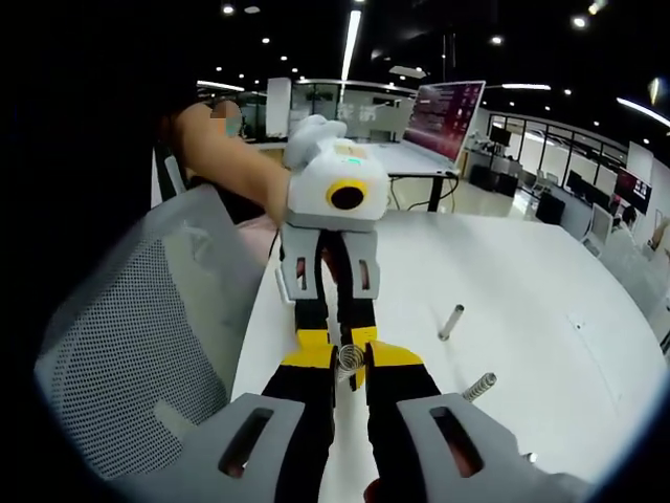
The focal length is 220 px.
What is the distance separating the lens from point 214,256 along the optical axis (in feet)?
0.839

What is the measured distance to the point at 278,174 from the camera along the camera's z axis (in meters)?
0.223

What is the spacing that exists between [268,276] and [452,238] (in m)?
0.422

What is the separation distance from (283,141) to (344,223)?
2004 millimetres

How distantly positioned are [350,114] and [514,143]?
4.431 metres

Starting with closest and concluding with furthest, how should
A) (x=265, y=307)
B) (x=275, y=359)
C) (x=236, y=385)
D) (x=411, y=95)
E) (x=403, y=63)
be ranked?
1. (x=236, y=385)
2. (x=275, y=359)
3. (x=265, y=307)
4. (x=403, y=63)
5. (x=411, y=95)

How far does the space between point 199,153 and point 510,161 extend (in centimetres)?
567.7

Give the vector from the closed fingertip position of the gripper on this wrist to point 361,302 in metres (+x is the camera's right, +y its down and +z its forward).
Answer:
(0.010, -0.019, 0.042)

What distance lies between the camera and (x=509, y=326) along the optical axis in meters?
0.264

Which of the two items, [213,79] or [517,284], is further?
[213,79]

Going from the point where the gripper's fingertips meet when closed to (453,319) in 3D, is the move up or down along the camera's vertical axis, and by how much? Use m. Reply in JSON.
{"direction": "down", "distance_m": 0.025}

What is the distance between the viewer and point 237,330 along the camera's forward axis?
10.11 inches

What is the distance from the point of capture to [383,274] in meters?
0.371

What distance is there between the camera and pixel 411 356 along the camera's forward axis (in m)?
0.088

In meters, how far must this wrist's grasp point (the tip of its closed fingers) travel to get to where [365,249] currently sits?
0.087

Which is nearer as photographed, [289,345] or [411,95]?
[289,345]

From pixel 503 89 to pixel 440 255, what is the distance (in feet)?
19.275

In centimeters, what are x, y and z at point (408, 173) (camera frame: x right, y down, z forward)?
(13.9, -15.8, 44.5)

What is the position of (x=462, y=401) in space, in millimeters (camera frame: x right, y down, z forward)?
(38, 50, 51)

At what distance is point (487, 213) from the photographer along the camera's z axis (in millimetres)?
2887

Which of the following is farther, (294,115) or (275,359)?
(294,115)

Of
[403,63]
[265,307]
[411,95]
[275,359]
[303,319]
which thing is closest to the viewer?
[303,319]

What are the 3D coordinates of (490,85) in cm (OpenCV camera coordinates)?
(333.9, -368.8, 319.0)

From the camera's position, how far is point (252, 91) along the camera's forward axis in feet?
14.521

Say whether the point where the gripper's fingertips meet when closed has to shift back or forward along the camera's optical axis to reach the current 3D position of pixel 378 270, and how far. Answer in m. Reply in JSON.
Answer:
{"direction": "forward", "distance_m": 0.057}

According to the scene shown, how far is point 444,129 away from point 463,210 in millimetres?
2829

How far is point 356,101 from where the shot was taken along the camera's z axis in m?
4.796
